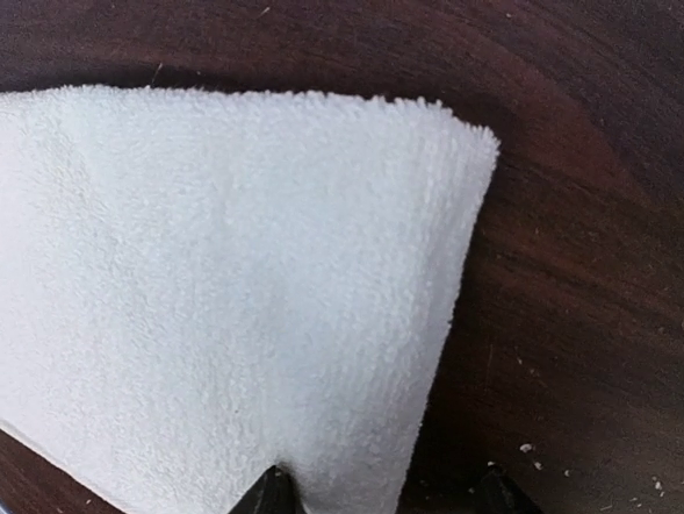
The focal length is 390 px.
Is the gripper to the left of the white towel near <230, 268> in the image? No.
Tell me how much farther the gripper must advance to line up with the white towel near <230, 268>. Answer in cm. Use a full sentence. Measured along the approach axis, the fingertips are short of the white towel near <230, 268> by 2.0 cm.
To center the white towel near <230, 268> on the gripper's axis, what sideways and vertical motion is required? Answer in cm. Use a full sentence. Aligning the claw with the white towel near <230, 268> in the gripper frame takes 3.7 cm to the left and 5.3 cm up.
